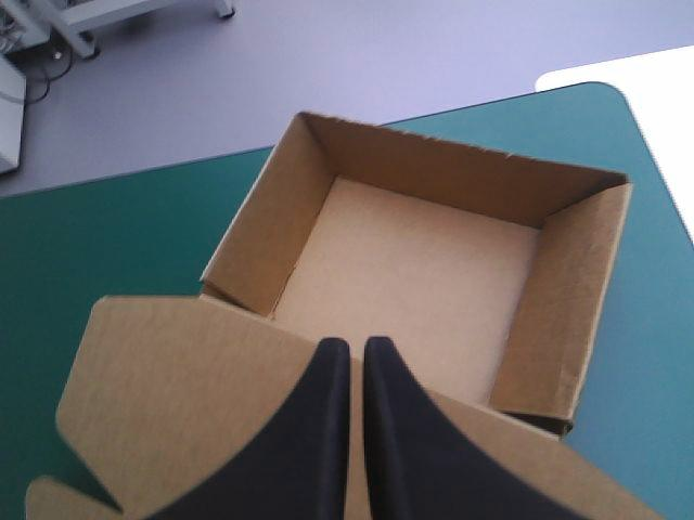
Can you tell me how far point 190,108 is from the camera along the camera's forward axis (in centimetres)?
118.7

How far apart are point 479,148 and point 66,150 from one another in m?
1.08

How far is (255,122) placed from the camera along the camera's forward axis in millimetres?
1126

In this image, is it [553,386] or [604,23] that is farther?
[604,23]

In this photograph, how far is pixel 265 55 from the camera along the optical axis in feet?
3.97

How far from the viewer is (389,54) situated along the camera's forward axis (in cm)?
112.7

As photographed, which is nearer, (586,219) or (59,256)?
(586,219)

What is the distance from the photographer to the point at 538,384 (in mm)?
360

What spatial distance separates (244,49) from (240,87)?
0.12m

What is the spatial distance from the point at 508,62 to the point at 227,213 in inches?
28.26

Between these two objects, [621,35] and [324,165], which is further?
[621,35]

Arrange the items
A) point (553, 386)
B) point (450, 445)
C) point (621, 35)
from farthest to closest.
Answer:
point (621, 35), point (553, 386), point (450, 445)

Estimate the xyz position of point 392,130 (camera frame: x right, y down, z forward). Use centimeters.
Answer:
(3.8, -8.7, 44.6)

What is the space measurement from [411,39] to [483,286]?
2.607 ft

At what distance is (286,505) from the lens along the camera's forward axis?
0.06 m

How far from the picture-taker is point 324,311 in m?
0.50

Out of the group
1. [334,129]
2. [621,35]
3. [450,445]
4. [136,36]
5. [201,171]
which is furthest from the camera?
[136,36]

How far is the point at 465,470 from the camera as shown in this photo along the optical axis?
0.07m

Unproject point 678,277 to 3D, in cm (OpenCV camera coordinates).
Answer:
(27.7, 3.6, 45.1)

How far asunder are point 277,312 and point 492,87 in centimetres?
71.8

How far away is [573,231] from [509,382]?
0.412ft

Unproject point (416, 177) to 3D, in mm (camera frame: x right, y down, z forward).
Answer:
(66, -54, 500)

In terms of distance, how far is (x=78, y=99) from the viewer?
127.5cm
